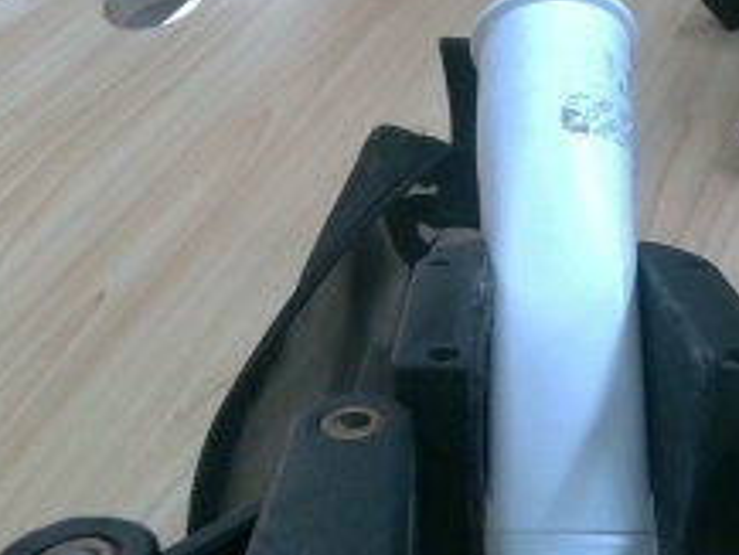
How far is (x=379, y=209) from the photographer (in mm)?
177

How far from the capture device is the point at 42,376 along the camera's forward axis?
0.263m

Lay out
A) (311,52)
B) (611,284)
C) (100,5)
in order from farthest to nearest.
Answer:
1. (100,5)
2. (311,52)
3. (611,284)

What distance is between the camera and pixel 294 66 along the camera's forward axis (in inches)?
12.98

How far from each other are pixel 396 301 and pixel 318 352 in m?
0.031

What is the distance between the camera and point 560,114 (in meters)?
0.102

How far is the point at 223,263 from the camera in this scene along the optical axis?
27.4 cm

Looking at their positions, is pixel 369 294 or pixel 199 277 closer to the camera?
pixel 369 294

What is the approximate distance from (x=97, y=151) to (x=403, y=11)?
0.144m

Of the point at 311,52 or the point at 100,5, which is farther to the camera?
the point at 100,5

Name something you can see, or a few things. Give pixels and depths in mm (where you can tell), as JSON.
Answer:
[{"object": "open black pouch", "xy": [332, 284]}, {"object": "white tube", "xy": [560, 297], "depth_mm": 92}]

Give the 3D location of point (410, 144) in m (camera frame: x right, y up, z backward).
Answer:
(0.012, 0.036, -0.200)

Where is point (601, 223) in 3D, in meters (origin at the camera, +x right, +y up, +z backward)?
(0.031, 0.007, -0.095)

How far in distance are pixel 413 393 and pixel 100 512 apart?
18.2cm

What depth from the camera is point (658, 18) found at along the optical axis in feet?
0.995

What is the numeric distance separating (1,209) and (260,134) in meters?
0.103

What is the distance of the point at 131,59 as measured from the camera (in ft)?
1.161

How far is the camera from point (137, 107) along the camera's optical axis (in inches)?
13.12
